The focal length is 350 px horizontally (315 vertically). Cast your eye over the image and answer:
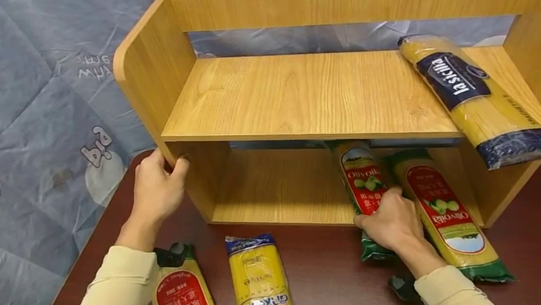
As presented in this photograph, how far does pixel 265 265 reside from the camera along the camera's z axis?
56.0cm

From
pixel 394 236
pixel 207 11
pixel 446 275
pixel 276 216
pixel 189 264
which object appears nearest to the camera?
pixel 446 275

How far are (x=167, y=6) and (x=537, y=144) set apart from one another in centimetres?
49.1

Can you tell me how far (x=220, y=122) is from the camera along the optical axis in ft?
1.553

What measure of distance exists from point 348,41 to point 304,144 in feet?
1.257

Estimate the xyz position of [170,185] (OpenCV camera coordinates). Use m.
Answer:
(-0.136, 0.051, 0.486)

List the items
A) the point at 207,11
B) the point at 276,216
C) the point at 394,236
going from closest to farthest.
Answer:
the point at 394,236 → the point at 207,11 → the point at 276,216

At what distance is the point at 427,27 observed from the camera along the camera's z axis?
0.551 m

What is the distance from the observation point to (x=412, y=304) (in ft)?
1.662

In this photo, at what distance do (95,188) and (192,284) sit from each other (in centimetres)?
36.1

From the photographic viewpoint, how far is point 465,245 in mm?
523

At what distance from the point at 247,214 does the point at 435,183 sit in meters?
0.353

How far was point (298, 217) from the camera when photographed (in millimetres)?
642

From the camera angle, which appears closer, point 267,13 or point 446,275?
point 446,275

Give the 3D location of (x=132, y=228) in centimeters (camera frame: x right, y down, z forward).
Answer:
(-17.3, 10.6, 45.0)

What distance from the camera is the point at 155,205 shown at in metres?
0.465

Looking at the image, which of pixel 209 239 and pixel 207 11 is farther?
pixel 209 239

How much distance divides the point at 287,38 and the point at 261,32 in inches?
1.75

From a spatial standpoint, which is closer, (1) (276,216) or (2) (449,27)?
(2) (449,27)

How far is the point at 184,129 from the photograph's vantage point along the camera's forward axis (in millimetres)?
477

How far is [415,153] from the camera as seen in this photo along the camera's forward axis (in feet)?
2.233

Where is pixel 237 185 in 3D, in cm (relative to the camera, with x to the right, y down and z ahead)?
(-6.7, 7.6, 71.5)

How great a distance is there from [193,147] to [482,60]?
0.456m
